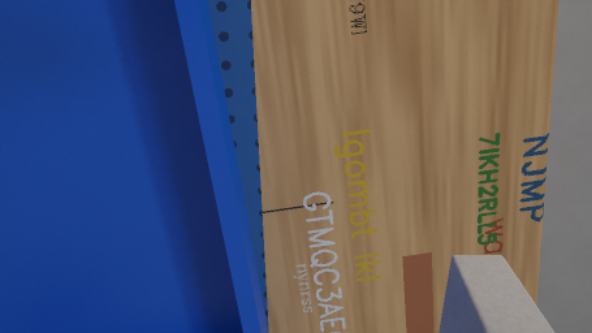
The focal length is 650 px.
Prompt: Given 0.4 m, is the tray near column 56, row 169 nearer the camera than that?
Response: Yes

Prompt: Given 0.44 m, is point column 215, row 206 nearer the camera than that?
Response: Yes

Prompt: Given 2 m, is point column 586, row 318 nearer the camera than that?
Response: Yes

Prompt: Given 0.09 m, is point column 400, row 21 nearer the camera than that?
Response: No

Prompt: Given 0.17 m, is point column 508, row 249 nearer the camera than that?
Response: No

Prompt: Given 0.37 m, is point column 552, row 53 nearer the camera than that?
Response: Yes

